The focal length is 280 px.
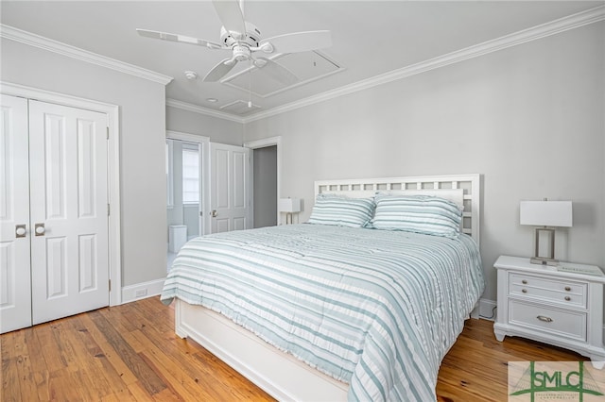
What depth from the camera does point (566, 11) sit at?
7.39ft

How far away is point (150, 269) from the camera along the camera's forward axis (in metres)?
3.43

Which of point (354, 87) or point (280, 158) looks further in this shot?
point (280, 158)

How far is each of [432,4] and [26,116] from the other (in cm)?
368

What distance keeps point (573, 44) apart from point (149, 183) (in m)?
4.43

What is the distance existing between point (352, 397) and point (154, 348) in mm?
1780

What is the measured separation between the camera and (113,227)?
312cm

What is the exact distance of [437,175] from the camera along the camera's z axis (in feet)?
9.95

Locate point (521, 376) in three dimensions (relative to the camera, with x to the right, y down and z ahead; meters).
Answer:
(1.45, 1.17, 1.86)

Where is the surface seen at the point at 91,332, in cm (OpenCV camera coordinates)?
(-189, 118, 249)

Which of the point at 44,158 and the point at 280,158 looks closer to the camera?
the point at 44,158

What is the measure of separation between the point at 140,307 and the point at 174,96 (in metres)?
2.91

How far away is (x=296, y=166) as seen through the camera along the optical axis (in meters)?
4.50

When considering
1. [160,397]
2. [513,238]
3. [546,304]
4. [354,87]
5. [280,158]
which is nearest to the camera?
[160,397]

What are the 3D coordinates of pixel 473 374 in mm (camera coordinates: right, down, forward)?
(1140, 1159, 1866)

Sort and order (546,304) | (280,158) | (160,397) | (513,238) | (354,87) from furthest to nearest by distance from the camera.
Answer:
(280,158)
(354,87)
(513,238)
(546,304)
(160,397)

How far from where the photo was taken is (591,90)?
2.28 m

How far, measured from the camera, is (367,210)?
312 centimetres

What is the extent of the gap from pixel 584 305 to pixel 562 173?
1083 millimetres

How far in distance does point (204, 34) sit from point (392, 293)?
2.71 metres

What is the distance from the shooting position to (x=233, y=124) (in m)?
5.14

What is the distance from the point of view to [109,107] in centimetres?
307

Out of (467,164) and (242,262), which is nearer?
(242,262)
